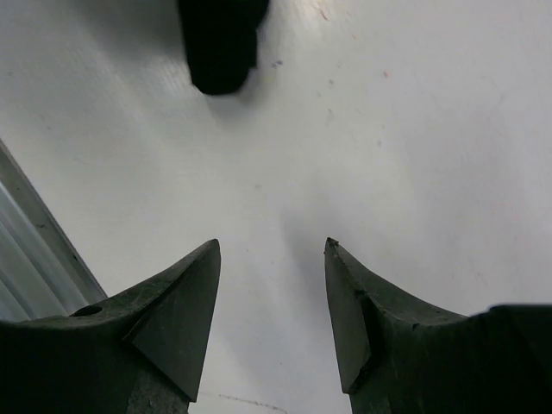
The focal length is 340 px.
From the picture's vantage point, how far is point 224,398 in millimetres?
271

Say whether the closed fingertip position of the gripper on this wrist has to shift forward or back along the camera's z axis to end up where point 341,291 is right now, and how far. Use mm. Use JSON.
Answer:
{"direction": "back", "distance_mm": 45}

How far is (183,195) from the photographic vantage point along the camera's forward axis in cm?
22.2

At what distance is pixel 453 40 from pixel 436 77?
0.021 metres

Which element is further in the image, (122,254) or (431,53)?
(122,254)

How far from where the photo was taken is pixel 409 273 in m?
0.232

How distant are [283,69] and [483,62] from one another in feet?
0.377

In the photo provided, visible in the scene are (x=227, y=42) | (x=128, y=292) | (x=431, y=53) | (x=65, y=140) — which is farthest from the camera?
(x=65, y=140)

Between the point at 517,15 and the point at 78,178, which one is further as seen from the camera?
the point at 78,178

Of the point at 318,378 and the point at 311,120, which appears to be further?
the point at 318,378

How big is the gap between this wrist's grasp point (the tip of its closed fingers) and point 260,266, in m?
0.090

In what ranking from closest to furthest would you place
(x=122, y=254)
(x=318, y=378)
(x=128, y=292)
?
(x=128, y=292) < (x=122, y=254) < (x=318, y=378)

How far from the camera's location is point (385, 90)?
199mm

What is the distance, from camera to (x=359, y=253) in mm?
229

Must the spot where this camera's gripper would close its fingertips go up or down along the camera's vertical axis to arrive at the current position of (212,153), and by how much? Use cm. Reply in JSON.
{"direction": "up", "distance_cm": 5.1}

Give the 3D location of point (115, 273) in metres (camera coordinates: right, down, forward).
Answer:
(-0.120, 0.049, 0.241)

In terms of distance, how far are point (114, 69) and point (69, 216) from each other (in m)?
0.103

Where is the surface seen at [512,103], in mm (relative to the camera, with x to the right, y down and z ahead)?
(136, -60, 198)

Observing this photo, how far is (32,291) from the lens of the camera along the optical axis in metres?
0.245

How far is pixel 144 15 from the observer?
7.55 inches

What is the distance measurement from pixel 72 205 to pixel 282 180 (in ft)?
0.470

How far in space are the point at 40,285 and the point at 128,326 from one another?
0.234 metres

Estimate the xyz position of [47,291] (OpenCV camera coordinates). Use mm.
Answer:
(-172, 63, 245)

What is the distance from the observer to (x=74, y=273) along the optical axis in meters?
0.241

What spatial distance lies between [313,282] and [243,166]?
0.093 metres

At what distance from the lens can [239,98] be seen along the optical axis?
203 millimetres

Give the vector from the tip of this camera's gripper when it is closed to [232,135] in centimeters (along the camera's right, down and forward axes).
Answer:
(-2.6, -6.1, 6.0)
